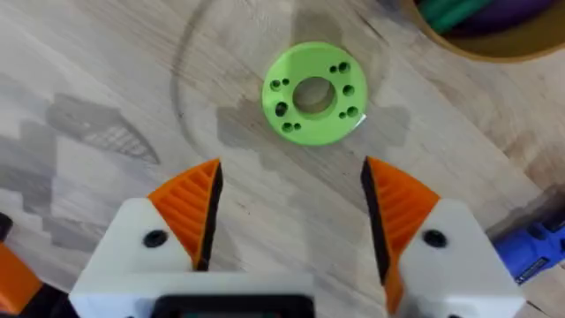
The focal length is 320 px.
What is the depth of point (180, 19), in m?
0.263
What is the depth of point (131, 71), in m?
0.280
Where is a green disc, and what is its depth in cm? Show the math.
Location: (312, 60)
Edges: (262, 94), (366, 94)
Size in the image = 366 - 262 = 104 px
Actual size ≈ 8.7 cm
Depth = focal length × actual size / size in the image = 320 × 8.7 / 104 = 26.8 cm
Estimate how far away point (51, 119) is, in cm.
29.8
